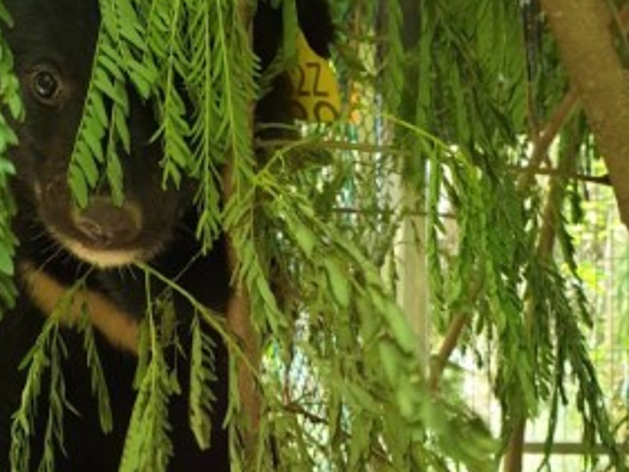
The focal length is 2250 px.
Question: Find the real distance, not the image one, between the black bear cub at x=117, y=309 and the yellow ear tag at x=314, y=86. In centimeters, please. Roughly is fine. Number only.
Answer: 21

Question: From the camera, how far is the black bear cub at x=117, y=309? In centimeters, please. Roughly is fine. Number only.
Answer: 120

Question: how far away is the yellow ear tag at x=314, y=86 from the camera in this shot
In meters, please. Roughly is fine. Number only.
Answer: 1.05

